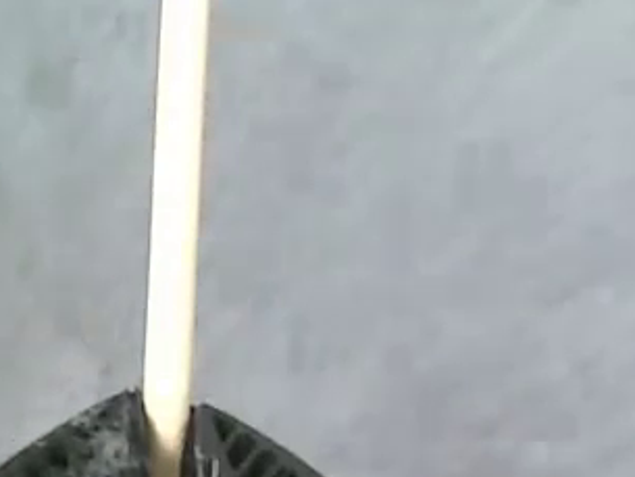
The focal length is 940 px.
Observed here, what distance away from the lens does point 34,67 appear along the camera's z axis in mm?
307

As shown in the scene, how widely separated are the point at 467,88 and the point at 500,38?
2.6 cm

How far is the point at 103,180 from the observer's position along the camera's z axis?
11.89 inches

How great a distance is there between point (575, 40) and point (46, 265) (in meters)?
0.215

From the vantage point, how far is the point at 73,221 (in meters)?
0.295

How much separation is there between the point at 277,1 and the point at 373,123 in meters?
0.056

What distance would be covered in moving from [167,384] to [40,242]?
0.176 metres

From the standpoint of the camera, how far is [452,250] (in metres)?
0.327

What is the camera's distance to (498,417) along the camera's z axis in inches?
12.29

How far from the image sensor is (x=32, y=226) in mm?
291

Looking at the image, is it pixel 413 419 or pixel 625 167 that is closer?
pixel 413 419

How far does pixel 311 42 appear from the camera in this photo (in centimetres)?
33.9

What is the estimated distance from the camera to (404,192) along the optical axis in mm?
330

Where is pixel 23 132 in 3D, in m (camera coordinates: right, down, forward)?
(-0.095, -0.035, 0.299)

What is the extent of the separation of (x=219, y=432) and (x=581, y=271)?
0.237 metres

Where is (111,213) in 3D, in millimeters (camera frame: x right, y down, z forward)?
(-67, -8, 299)

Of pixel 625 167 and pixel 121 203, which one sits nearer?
pixel 121 203

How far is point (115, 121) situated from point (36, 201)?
1.50 inches

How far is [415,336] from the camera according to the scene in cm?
31.4

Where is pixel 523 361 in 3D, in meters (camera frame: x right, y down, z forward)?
(0.069, 0.041, 0.321)
